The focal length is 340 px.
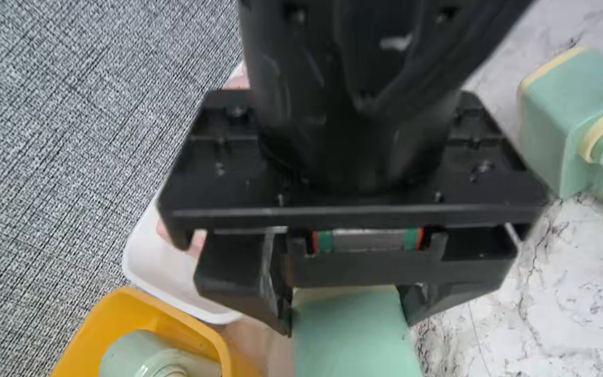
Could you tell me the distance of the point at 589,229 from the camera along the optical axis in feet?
0.74

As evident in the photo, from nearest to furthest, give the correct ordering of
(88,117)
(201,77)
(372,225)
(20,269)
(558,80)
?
(372,225) < (558,80) < (20,269) < (88,117) < (201,77)

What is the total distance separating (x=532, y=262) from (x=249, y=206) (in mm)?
241

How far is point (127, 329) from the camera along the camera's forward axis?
40.3cm

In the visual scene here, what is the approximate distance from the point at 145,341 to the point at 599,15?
0.51 meters

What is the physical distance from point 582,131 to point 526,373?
5.98 inches

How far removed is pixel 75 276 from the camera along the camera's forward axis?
50.5 cm

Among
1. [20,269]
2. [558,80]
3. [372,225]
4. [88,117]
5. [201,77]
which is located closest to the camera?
[372,225]

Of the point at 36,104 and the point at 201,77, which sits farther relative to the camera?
the point at 201,77

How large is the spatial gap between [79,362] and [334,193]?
422mm

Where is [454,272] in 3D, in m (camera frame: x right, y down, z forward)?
(0.048, 0.025, 0.099)

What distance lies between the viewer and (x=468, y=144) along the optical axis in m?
0.10

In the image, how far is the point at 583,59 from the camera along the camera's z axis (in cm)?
22.0

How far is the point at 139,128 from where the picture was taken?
0.56 m

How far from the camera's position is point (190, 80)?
24.21 inches

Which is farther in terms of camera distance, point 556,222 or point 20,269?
point 20,269

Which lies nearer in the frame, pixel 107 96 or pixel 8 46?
pixel 8 46

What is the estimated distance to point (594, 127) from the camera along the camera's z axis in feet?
0.65

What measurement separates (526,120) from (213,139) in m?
0.23

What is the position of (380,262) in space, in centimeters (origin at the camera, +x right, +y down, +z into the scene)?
(2.4, 2.1, 9.6)

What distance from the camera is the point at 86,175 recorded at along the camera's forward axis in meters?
0.52

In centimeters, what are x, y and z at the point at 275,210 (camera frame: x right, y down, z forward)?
(-0.6, 0.6, 8.6)

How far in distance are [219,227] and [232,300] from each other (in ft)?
0.08
